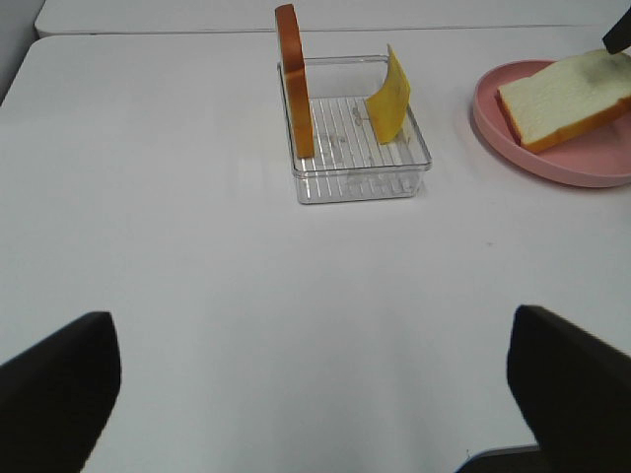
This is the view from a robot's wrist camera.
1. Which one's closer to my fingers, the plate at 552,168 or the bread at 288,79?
The bread.
